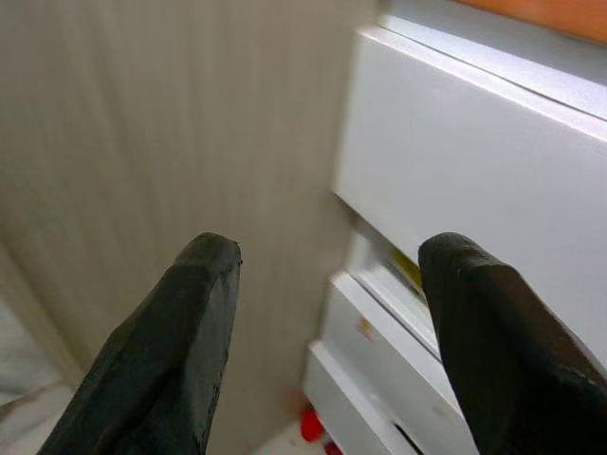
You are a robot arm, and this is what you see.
Query: Based on this photo, what's the distance between the spot at [94, 251] and the beige panel @ [171, 142]?
Result: Somewhere around 9.0 cm.
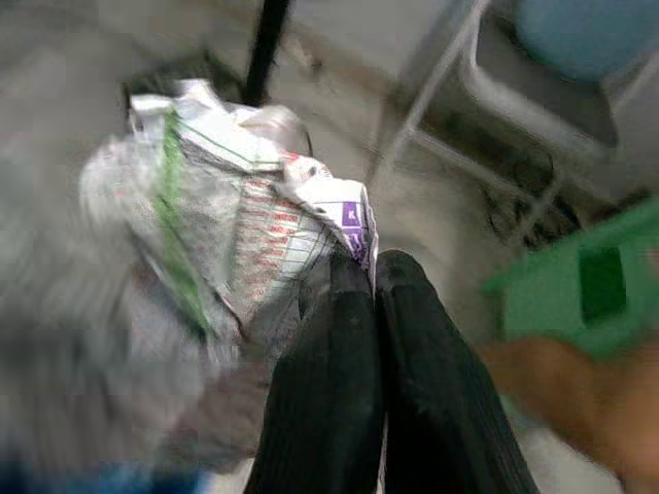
Query: Based on this photo, what's the distance between the crumpled white wrapper @ [237, 215] and the spot at [543, 262]?
Result: Somewhere around 89.1 cm.
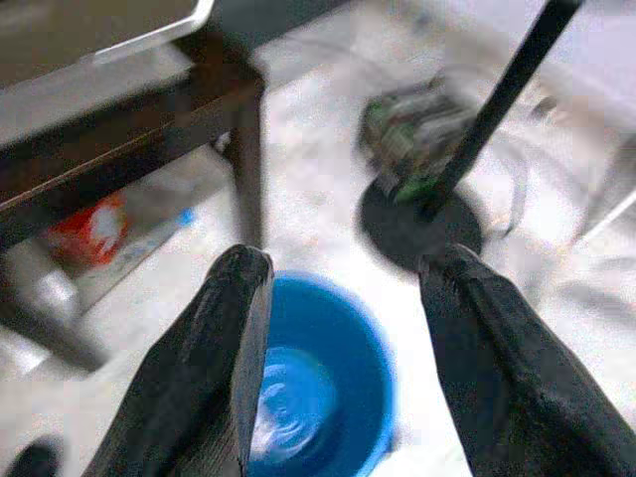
Query: Based on this photo, what's the distance between the bucket @ [318, 389] and the spot at [563, 246]?
Result: Somewhere around 60.1 cm.
